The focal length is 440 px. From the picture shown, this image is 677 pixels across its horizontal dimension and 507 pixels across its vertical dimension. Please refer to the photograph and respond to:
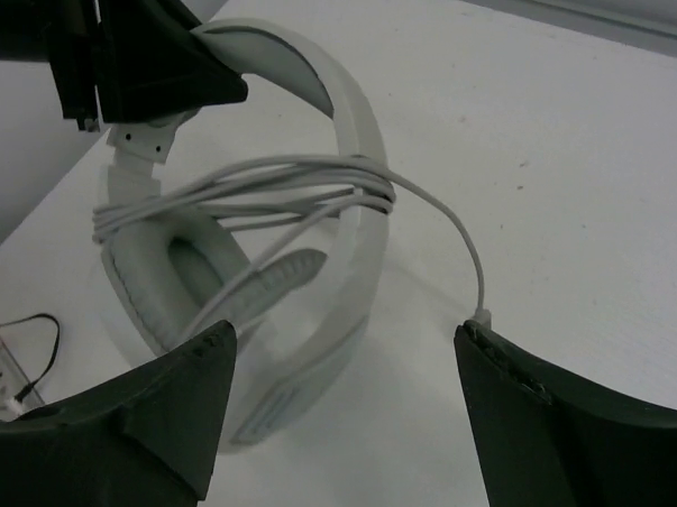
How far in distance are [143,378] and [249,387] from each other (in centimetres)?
10.3

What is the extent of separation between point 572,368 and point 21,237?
0.703 metres

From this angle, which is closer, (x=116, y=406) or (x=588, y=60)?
(x=116, y=406)

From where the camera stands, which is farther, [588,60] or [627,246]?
[588,60]

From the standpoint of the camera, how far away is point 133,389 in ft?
0.287

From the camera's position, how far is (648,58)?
0.448m

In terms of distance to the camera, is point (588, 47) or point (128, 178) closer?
point (128, 178)

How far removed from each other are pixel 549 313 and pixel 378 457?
19.3 cm

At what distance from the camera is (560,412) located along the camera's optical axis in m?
0.074

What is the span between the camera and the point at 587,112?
444 mm

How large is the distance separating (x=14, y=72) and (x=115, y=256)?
0.542 metres

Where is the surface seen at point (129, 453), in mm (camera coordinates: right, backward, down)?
(-36, -76, 35)

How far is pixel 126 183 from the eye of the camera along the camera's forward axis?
0.267 m

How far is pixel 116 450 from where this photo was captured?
0.235 ft

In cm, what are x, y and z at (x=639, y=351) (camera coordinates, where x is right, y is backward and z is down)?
(24.4, -34.6, 8.0)

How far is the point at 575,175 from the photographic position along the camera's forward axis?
42.1 centimetres

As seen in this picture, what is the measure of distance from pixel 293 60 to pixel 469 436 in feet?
1.027

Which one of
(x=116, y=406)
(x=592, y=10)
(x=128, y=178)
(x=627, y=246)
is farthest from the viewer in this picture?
(x=592, y=10)

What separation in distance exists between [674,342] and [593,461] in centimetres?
36.3

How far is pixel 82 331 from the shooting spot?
1.722 feet

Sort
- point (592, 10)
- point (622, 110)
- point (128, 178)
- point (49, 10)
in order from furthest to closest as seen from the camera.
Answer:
point (592, 10) > point (622, 110) > point (128, 178) > point (49, 10)

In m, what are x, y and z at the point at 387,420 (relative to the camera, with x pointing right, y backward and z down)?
(0.043, -0.383, 0.146)

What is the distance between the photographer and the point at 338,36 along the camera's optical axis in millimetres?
598
